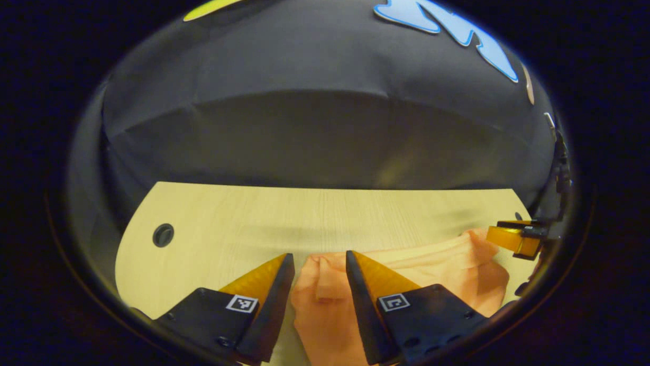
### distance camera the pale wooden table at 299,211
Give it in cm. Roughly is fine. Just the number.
26

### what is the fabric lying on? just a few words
a light wooden table

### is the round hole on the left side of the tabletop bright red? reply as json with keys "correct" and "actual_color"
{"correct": false, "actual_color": "black"}

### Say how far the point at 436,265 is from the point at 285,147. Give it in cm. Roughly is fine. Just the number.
31

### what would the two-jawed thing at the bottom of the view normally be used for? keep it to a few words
gripping and picking things up

